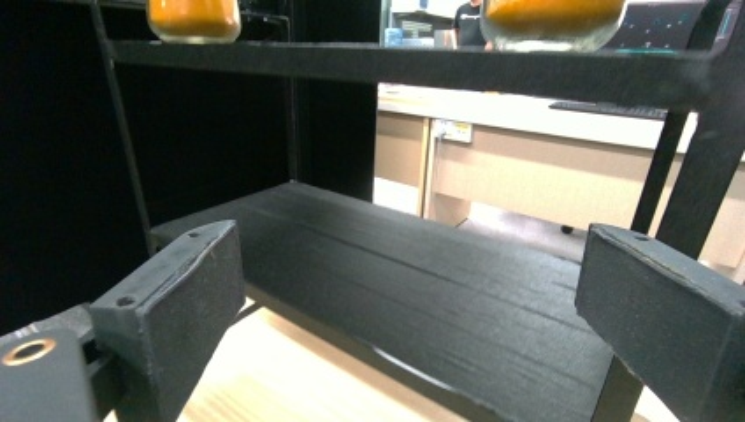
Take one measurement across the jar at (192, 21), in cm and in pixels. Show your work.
Actual size: about 6.0 cm
Endpoints: (148, 21), (239, 21)
Apparent size = 239 - 148 = 91 px
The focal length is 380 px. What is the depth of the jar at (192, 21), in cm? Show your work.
Distance from the camera = focal length * actual size / apparent size = 380 * 6.0 / 91 = 25.1 cm
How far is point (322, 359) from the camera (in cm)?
40.9
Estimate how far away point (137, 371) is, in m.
0.06
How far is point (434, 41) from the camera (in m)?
4.75
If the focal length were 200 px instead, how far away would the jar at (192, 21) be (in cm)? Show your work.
Distance from the camera = focal length * actual size / apparent size = 200 * 6.0 / 91 = 13.2 cm
